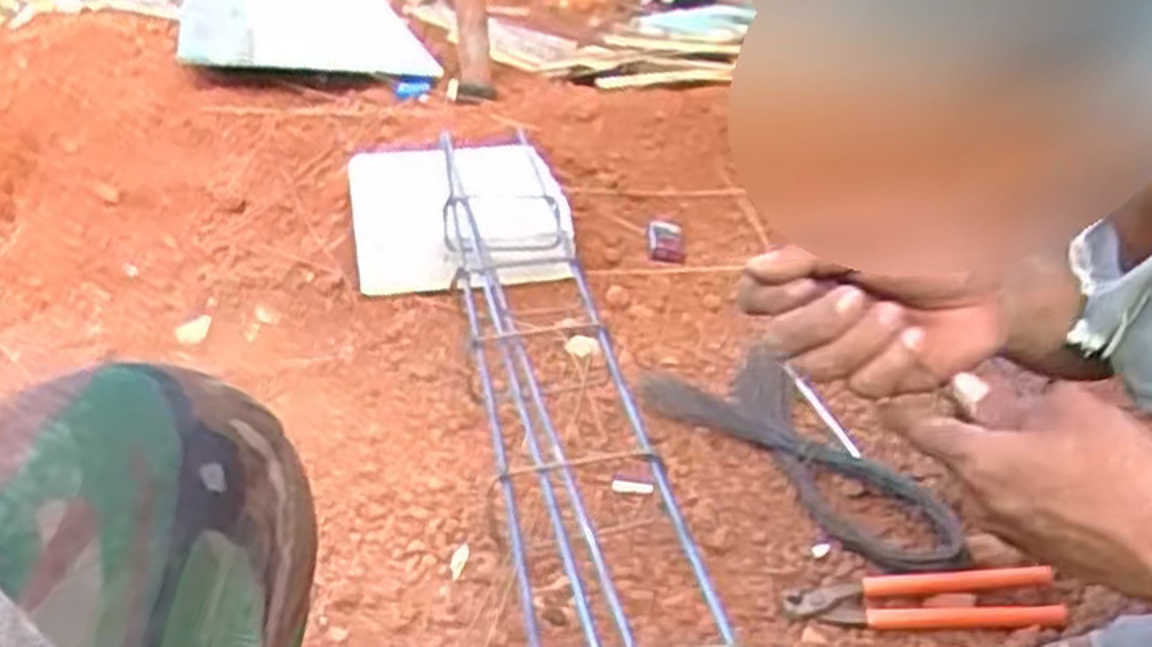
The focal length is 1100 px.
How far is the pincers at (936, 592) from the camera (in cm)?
92.6
